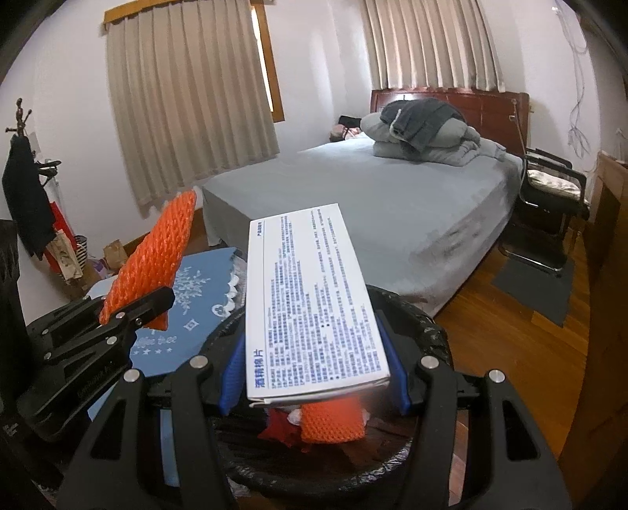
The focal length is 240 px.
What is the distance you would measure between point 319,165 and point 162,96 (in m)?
1.619

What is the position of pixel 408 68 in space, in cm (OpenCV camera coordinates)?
(94.6, -192.2, 175.2)

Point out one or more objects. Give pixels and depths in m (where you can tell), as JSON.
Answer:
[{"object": "wooden floor", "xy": [510, 326], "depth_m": 0.737}, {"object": "black chair", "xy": [550, 204]}, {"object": "sleeve", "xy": [153, 267], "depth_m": 0.143}, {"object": "grey bed", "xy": [393, 212], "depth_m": 0.719}]

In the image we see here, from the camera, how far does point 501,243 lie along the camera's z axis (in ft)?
3.865

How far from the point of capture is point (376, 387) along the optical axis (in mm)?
79

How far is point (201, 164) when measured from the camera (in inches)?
77.28

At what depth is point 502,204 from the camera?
1012 millimetres

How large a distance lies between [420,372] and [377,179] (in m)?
1.085

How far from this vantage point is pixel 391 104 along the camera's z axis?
1251mm

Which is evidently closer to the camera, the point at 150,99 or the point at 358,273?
the point at 358,273

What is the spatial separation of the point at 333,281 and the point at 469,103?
2366mm

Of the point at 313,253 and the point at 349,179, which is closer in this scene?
the point at 313,253

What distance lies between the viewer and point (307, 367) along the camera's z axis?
0.083 m

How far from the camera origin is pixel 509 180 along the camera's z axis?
1.069 metres

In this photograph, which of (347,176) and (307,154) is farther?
(307,154)

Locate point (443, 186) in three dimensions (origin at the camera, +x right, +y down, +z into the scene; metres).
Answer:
(0.537, -0.296, 0.880)

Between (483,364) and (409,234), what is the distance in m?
0.574

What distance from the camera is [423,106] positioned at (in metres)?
1.071
